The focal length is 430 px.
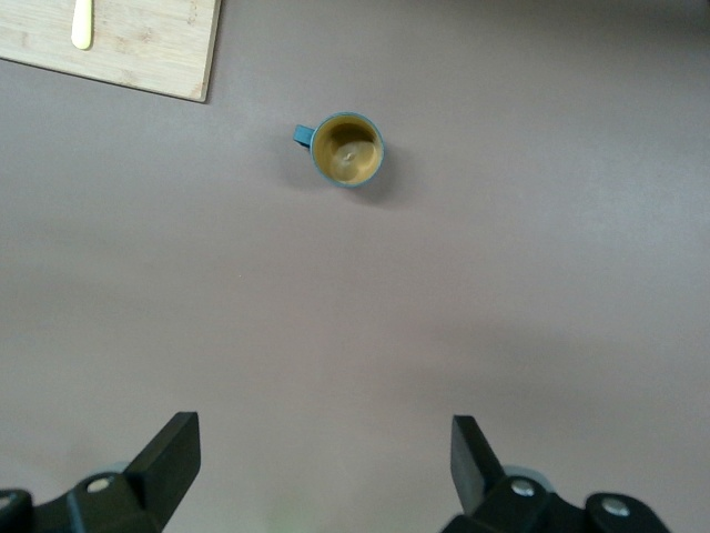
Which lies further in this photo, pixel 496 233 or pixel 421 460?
pixel 421 460

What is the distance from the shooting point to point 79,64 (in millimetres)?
551

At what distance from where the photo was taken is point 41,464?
0.66 metres

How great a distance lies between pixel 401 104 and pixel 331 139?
109mm

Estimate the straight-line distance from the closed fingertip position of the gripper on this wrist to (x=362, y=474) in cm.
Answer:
54.1

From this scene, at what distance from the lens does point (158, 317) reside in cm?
61.3

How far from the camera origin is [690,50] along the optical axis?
0.53m

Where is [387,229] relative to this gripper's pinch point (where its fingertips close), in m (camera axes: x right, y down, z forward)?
(0.051, -0.112, 0.417)

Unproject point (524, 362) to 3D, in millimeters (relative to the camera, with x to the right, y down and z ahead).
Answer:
(235, 133, 605)

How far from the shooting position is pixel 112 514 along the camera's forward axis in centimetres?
9.7

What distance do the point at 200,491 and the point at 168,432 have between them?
62.9 cm

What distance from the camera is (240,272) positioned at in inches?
23.55

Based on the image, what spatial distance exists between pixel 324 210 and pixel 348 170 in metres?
0.06

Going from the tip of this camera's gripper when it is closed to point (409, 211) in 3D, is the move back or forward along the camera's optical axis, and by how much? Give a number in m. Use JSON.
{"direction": "forward", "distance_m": 0.412}

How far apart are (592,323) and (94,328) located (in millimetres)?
709

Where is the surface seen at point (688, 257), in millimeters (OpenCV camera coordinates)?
(445, -15, 573)

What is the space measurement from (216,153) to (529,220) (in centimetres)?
42.8

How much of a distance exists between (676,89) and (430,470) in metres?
0.61

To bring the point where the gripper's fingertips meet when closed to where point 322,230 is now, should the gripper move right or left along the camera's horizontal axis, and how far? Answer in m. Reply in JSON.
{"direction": "left", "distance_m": 0.037}

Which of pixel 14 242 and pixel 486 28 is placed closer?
pixel 486 28

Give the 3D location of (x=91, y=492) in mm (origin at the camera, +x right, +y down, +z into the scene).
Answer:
(-67, 56, 106)

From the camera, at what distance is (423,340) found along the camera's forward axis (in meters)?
0.60

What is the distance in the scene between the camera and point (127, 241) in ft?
1.96

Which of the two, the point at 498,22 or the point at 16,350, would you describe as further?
the point at 16,350

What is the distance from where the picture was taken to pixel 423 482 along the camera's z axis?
641mm
